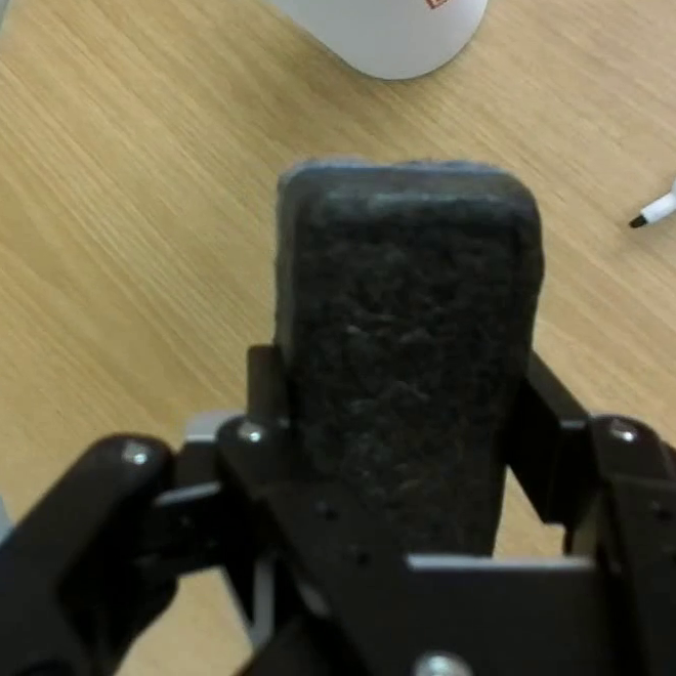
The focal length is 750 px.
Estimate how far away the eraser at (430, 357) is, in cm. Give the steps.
Real span: about 4.8 cm
Opposite edges: (279, 354), (529, 359)
Apparent span = sqrt((529 - 279)^2 + (359 - 354)^2) = 250 px
Depth = focal length * real span / apparent span = 750 * 4.8 / 250 = 14.4 cm
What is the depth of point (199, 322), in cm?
47.9
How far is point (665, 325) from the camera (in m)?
0.378
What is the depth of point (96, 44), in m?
0.492
